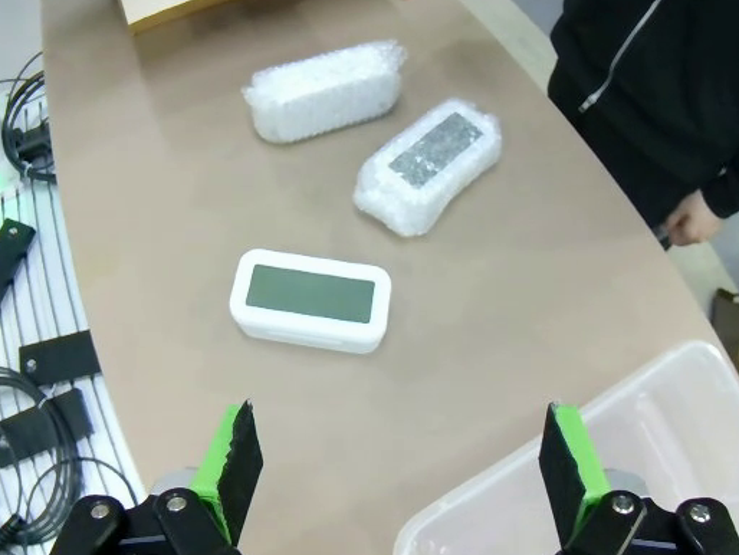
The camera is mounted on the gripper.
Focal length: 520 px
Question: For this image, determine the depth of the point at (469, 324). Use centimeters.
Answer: 49.4 cm

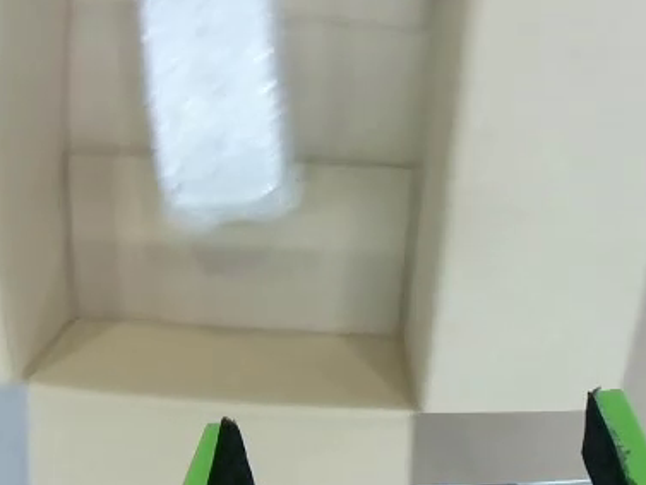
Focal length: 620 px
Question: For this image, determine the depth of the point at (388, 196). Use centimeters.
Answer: 41.4 cm

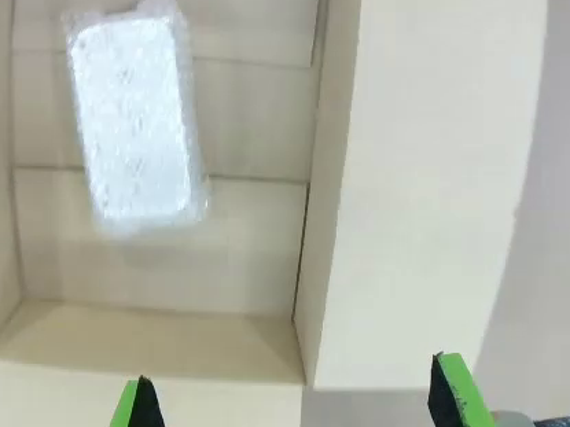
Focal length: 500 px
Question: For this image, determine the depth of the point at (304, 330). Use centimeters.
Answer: 38.1 cm

